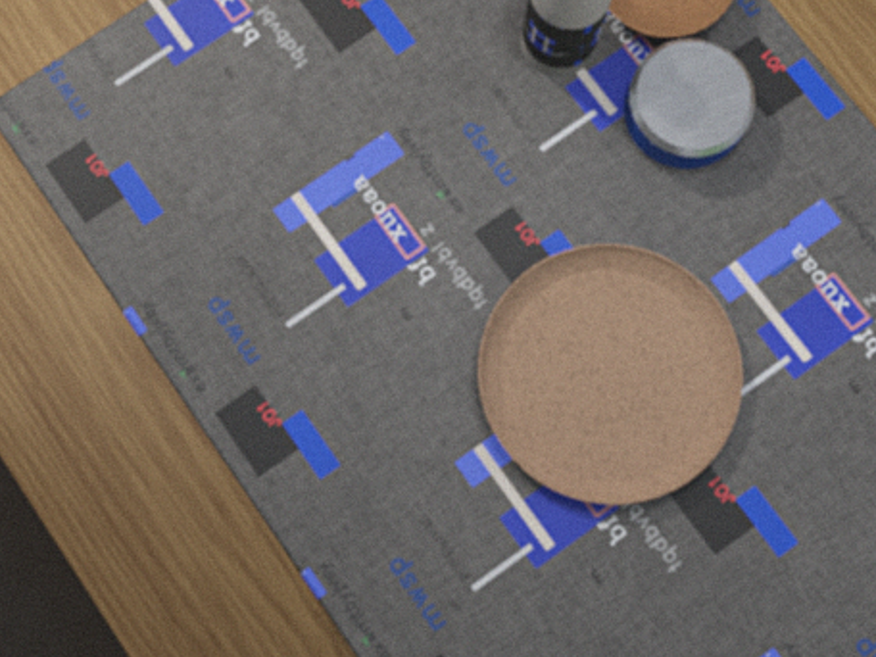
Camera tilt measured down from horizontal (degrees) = 79
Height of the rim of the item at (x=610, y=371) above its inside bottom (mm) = 11
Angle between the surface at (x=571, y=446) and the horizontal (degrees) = 0
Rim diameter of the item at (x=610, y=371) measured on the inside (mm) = 172
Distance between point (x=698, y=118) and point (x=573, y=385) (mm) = 199
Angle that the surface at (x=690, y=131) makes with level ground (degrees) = 0
